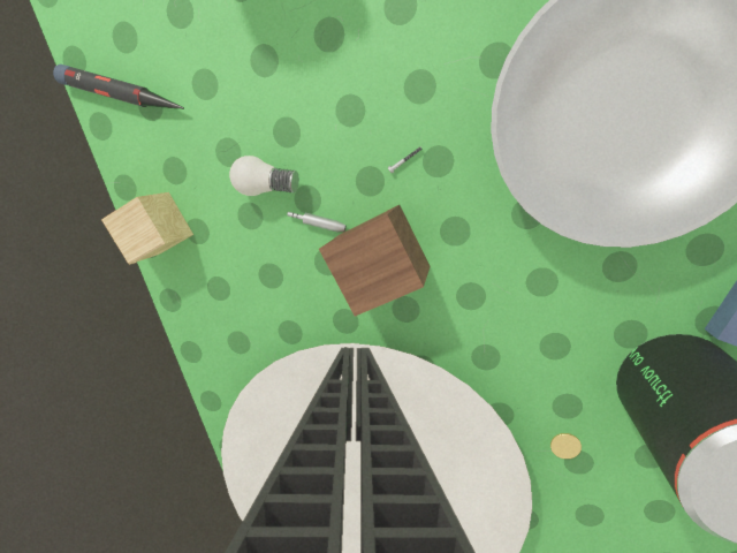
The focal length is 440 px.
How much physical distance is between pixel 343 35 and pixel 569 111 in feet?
0.515

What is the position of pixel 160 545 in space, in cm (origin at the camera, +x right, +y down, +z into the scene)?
(-32.6, 42.2, 69.1)

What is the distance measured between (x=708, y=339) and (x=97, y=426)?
727mm

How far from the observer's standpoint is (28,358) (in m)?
0.564

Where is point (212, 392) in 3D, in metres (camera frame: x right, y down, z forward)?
(-0.145, 0.107, 0.408)

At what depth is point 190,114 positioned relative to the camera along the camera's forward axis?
338mm

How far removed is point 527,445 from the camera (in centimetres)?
35.4

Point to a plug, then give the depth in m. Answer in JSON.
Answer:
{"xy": [319, 221], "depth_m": 0.331}

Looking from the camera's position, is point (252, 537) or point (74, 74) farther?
point (74, 74)

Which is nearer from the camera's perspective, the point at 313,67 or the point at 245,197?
the point at 313,67

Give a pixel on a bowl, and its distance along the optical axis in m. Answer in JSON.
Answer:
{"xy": [621, 118], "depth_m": 0.274}

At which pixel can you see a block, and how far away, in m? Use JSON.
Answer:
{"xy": [147, 226], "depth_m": 0.328}

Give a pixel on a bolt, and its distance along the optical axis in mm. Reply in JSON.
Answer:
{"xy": [403, 160], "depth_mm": 309}

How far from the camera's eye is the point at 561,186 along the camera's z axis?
28.7 centimetres

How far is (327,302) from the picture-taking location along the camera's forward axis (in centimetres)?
35.7

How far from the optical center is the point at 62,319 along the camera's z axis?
2.030ft

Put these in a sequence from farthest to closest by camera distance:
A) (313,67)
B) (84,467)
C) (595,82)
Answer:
1. (84,467)
2. (313,67)
3. (595,82)

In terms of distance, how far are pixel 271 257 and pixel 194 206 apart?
7.6 cm

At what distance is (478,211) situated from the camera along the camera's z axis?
0.312 m

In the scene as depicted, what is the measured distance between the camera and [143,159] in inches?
14.07

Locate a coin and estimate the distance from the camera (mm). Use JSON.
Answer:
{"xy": [565, 446], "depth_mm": 345}

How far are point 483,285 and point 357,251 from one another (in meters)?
0.103

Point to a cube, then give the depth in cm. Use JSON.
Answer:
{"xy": [377, 260], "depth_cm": 28.4}
